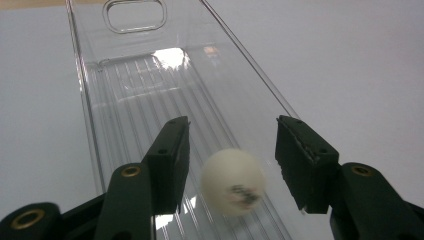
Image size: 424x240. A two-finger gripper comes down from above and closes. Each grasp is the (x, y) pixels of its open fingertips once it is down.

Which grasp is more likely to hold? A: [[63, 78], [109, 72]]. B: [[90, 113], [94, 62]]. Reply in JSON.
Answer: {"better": "A", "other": "finger_hits_object"}

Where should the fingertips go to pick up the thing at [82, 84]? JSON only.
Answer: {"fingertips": [[68, 89], [105, 84]]}

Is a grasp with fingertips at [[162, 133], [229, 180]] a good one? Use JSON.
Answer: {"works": false, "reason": "finger_hits_object"}

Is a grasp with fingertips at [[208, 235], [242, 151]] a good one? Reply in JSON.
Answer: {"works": true}

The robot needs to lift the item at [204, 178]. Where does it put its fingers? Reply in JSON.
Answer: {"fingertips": [[190, 163], [265, 214]]}

